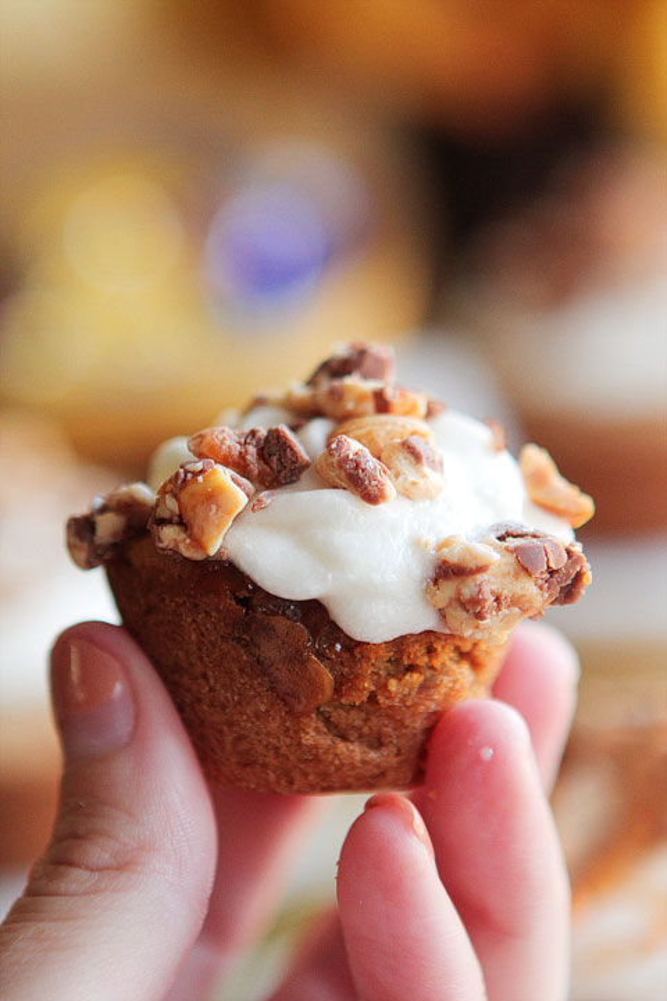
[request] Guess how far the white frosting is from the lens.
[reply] 15.3 cm.
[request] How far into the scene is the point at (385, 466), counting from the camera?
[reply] 15.6 cm.
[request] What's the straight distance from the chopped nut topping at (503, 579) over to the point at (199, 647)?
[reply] 3.4 cm.
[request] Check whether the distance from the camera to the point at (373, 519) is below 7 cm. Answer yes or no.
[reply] No.
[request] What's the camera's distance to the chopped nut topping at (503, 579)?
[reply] 15.1 cm.
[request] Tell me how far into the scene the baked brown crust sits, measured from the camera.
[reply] 15.7 cm.
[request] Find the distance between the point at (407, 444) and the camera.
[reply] 15.6 cm.
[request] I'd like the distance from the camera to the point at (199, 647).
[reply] 16.2 cm.
